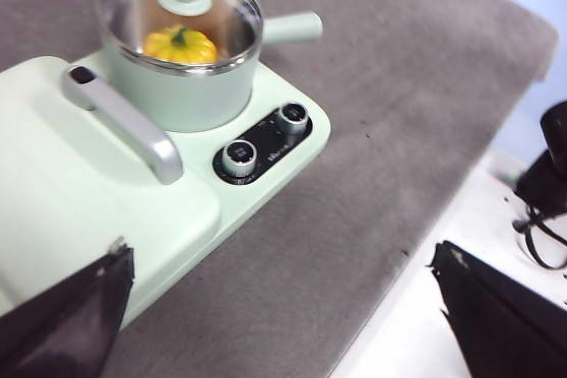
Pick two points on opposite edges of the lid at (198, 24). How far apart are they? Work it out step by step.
True size ~ 15.4 cm
Edges: (99, 0), (260, 40)
Size in the image = sqrt((260 - 99)**2 + (40 - 0)**2) = 166 px
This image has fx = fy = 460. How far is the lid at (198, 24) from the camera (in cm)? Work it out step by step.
Distance from the camera = focal length * true size / size in the image = 460 * 15.4 / 166 = 42.7 cm
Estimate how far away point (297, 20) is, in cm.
52.7
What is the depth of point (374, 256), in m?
0.49
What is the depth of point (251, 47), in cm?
43.6
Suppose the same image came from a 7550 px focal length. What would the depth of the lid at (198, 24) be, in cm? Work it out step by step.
Distance from the camera = focal length * true size / size in the image = 7550 * 15.4 / 166 = 700.4 cm
